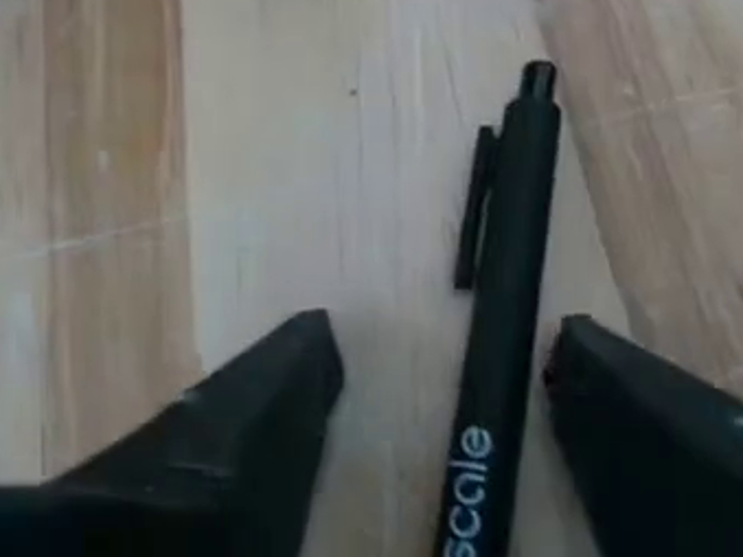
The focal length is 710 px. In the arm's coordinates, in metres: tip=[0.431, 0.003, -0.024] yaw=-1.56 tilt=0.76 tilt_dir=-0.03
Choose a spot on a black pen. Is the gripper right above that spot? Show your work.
Black pen: at (496, 354)
Going straight down, the gripper lands at: (443, 347)
Gap right in the picture ~ 0.003 m
Gap up in the picture ~ -0.007 m
Picture right, in the arm's axes = (cos(yaw), sin(yaw)) = (cos(-1.56), sin(-1.56)) = (0.011, -1.000)
Picture up, in the arm's axes = (-sin(yaw), cos(yaw)) = (1.000, 0.011)
Move = gap right * picture right + gap up * picture up = 0.003 * (0.011, -1.000) + (-0.007) * (1.000, 0.011) = (-0.007, -0.003) m
Target = tip + move = (0.431, 0.003) + (-0.007, -0.003) = (0.424, 0.000) m
Distance to move = sqrt((-0.007)**2 + (-0.003)**2) = 0.008 m
Lined up (within 0.02 m)? 0.008 < 0.02, so yes
